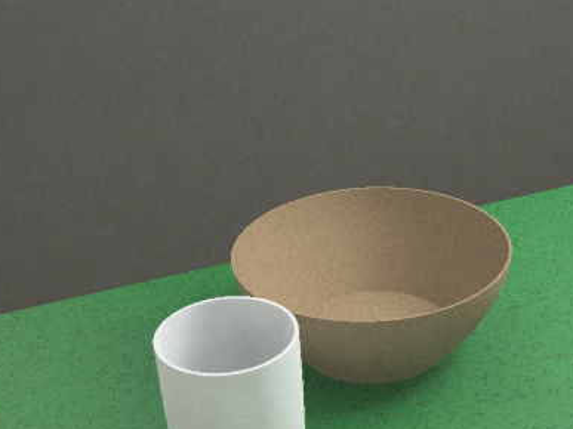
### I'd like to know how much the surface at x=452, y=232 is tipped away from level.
67°

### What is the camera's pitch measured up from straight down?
64°

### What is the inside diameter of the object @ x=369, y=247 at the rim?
178 millimetres

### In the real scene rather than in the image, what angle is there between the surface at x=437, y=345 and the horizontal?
61°

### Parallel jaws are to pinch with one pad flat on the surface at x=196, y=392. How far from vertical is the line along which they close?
90°

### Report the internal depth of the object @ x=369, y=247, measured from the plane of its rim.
66 millimetres

